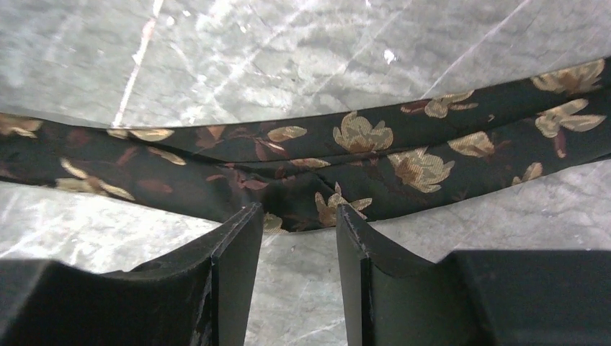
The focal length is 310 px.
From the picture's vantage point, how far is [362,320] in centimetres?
7.1

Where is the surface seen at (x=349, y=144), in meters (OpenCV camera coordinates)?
(0.020, -0.014, 0.164)

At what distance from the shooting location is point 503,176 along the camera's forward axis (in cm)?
16.7

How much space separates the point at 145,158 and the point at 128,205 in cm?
2.9

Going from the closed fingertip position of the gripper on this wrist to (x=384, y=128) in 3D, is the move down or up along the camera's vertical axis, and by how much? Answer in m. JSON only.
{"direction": "up", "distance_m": 0.041}

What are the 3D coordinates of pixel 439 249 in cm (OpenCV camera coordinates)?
(7.3, 4.4, 17.7)

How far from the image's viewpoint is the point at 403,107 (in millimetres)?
163

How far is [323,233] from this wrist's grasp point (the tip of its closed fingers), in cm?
3.2

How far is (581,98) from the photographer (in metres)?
0.163

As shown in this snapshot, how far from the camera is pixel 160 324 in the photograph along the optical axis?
0.179 ft

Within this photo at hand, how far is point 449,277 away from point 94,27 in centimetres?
19.2

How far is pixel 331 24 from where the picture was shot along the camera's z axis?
15.8 centimetres

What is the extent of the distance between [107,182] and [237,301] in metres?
0.114

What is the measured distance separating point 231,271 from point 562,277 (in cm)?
7.8

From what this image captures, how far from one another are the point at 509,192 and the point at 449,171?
0.040 metres

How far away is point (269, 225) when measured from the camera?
169 mm

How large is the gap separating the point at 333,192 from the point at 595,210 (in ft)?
0.496

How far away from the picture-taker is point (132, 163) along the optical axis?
163 millimetres

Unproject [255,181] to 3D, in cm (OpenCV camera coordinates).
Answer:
(-2.9, 0.5, 16.3)

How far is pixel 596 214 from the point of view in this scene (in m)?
0.176

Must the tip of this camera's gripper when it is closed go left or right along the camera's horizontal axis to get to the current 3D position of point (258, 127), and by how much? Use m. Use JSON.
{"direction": "left", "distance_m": 0.022}

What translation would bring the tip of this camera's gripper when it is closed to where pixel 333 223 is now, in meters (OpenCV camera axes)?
(0.018, 0.009, 0.019)
